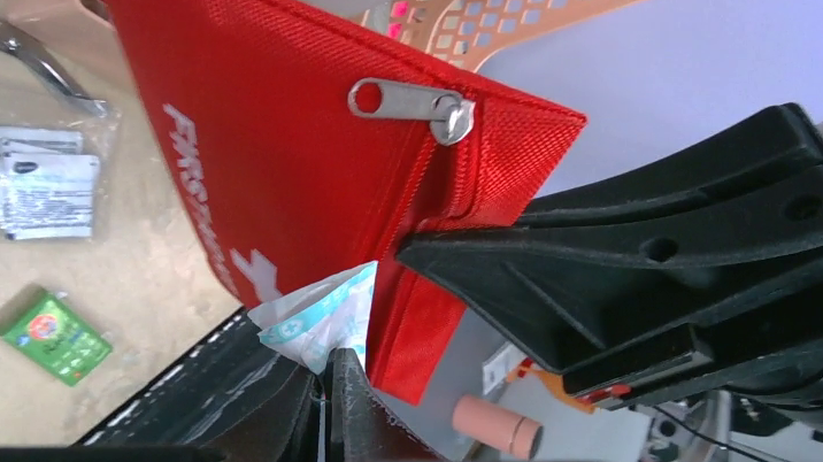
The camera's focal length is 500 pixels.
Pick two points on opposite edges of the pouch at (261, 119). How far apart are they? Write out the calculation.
Actual size ≈ 11.8 cm
Opposite edges: (117, 33), (446, 230)
Size in pixels = √((446 − 117)² + (230 − 33)²) = 383 px
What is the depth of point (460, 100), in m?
0.11
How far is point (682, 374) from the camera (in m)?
0.16
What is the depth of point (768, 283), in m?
0.14
